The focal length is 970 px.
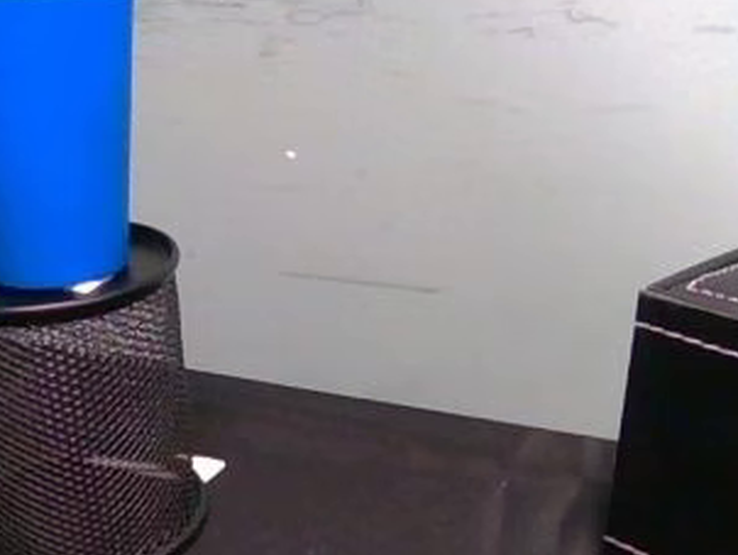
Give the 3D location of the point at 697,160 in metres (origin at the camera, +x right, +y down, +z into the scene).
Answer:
(0.192, -0.068, 0.602)

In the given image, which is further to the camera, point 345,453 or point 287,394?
point 287,394

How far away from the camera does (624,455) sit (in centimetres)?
29.5

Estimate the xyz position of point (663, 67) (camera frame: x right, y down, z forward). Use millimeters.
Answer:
(168, -120, 592)

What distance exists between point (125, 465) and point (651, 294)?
0.160m

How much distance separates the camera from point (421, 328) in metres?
0.705

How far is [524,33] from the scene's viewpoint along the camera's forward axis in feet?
2.009

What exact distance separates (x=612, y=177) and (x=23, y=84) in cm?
44.2

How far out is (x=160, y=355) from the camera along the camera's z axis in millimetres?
288

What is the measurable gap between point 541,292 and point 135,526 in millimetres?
419

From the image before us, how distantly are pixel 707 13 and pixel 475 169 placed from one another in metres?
0.161

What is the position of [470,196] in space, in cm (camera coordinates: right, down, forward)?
(6.5, -5.2, 65.8)

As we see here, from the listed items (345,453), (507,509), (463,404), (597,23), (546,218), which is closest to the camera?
(507,509)

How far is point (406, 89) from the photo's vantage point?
650mm

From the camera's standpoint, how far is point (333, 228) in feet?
2.307

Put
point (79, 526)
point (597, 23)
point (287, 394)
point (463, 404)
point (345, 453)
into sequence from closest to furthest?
point (79, 526), point (345, 453), point (287, 394), point (597, 23), point (463, 404)

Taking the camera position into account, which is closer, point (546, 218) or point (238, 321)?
point (546, 218)

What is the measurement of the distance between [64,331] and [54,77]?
69 millimetres

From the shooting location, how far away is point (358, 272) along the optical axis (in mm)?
707

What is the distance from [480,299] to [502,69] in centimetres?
15.5

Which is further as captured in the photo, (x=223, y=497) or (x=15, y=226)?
(x=223, y=497)

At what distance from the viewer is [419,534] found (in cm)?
32.5

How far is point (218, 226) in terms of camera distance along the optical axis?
73.7cm
